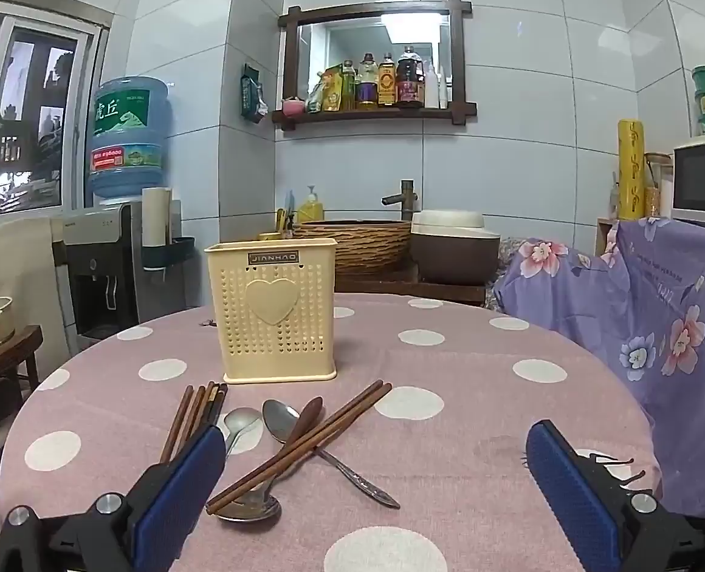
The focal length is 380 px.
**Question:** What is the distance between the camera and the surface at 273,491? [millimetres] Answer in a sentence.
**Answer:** The depth of the surface at 273,491 is 235 mm.

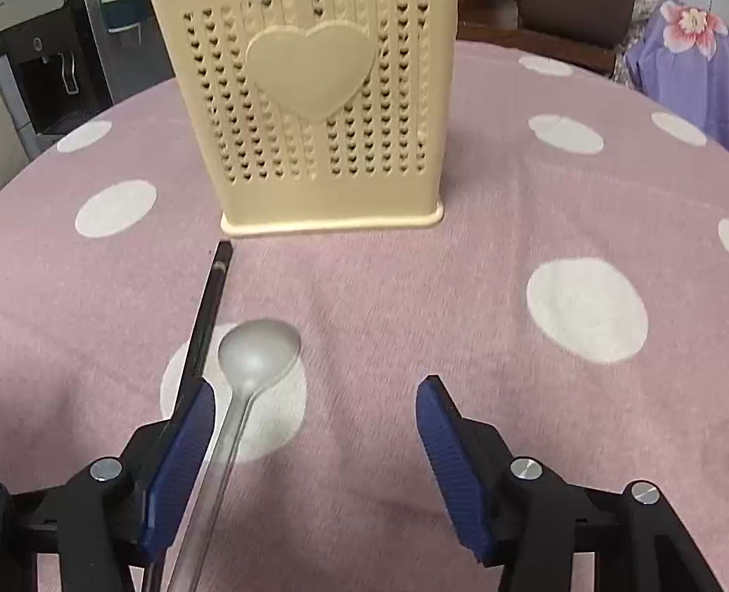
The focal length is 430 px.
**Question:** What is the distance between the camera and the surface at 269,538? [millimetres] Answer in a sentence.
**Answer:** The depth of the surface at 269,538 is 135 mm.

